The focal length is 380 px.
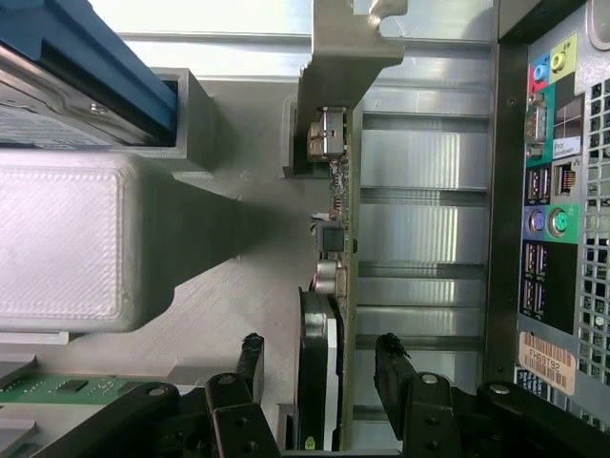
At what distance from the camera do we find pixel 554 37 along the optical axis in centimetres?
16.4

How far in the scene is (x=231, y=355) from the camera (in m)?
0.20

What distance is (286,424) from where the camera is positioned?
0.18 m

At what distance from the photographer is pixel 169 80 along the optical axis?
0.509 ft

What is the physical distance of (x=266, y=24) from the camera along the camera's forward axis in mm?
198

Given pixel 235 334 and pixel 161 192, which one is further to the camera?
pixel 235 334

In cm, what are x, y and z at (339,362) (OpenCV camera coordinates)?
(1.2, 4.2, 12.2)

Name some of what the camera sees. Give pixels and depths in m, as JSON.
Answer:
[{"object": "tan sticker", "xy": [548, 358], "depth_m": 0.164}, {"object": "gpu", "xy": [335, 239], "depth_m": 0.123}, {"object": "bent bare-metal bracket", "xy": [337, 57], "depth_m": 0.076}]

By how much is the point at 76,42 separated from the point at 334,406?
12.6 centimetres

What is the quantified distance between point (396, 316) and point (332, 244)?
3.93 inches

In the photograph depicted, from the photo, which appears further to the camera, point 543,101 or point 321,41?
point 543,101

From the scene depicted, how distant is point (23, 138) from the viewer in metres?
0.15

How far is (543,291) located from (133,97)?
184 mm

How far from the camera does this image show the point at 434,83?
20.0 centimetres

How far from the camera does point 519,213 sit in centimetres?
18.4

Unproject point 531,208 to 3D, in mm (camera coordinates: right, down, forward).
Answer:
(108, -12, 178)

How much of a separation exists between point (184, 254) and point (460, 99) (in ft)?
0.58

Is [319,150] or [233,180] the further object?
[233,180]
